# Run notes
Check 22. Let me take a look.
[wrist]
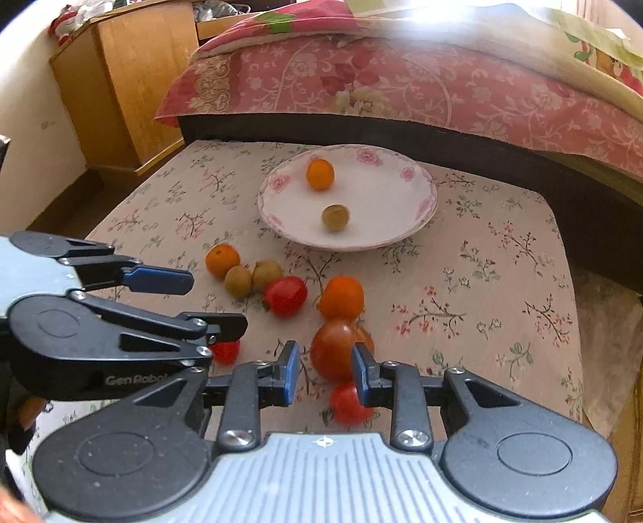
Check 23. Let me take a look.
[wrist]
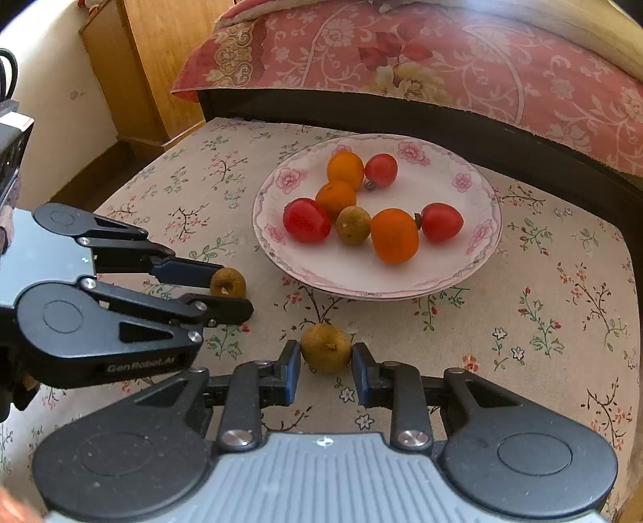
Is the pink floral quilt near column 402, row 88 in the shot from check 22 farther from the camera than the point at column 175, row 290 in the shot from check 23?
Yes.
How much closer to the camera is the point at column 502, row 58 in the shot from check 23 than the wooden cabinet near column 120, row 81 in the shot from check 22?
35 cm.
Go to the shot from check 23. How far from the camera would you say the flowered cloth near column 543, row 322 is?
16 cm.
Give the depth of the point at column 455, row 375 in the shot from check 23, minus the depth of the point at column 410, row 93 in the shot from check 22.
-23 cm.
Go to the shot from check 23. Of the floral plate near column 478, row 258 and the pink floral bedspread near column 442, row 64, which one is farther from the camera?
The pink floral bedspread.
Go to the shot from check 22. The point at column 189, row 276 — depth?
19 cm.
